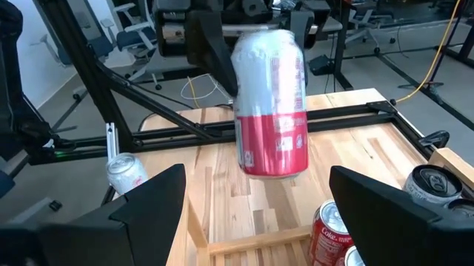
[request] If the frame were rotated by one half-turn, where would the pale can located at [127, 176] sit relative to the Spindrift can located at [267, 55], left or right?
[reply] Right
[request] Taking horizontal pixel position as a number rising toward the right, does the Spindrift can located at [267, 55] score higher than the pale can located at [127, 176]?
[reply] Yes
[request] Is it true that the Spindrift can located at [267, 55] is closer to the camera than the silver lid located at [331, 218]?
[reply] Yes
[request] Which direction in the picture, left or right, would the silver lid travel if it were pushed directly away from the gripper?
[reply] Right
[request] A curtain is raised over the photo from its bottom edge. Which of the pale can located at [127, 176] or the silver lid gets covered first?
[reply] The silver lid
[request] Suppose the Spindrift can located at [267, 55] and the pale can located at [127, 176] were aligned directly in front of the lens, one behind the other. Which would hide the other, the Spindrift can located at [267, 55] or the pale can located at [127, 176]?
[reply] The Spindrift can
